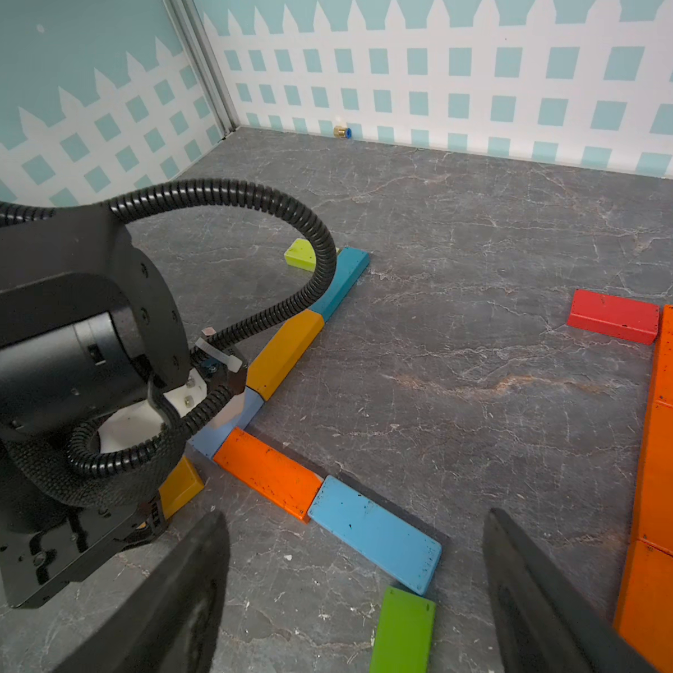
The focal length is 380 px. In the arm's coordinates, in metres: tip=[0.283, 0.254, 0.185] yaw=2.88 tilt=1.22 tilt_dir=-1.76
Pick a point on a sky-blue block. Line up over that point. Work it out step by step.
Sky-blue block: pixel (206, 447)
Where the gripper would land: (410, 628)
Offset right in the picture ~ -0.154 m
Offset up in the picture ~ 0.110 m
Picture right, in the arm's axes = (cos(yaw), sin(yaw)) = (cos(2.88), sin(2.88)) = (-0.966, 0.259)
Picture up, in the arm's axes = (-sin(yaw), cos(yaw)) = (-0.259, -0.966)
Move = offset right * picture right + offset up * picture up = -0.154 * (-0.966, 0.259) + 0.110 * (-0.259, -0.966) = (0.120, -0.146) m
Target = tip + move = (0.283, 0.254) + (0.120, -0.146) = (0.403, 0.108) m
Length of the move = sqrt(0.120**2 + (-0.146)**2) = 0.189 m
Lined up before the move (within 0.02 m)? 0.189 >= 0.02, so no
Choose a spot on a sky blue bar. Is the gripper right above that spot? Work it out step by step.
Sky blue bar: pixel (345, 512)
Where the gripper would land: (410, 628)
Offset right in the picture ~ -0.040 m
Offset up in the picture ~ 0.059 m
Picture right, in the arm's axes = (cos(yaw), sin(yaw)) = (cos(2.88), sin(2.88)) = (-0.966, 0.259)
Picture up, in the arm's axes = (-sin(yaw), cos(yaw)) = (-0.259, -0.966)
Move = offset right * picture right + offset up * picture up = -0.040 * (-0.966, 0.259) + 0.059 * (-0.259, -0.966) = (0.023, -0.067) m
Target = tip + move = (0.283, 0.254) + (0.023, -0.067) = (0.306, 0.187) m
Length of the move = sqrt(0.023**2 + (-0.067)**2) = 0.071 m
Lined up (within 0.02 m)? 0.071 >= 0.02, so no
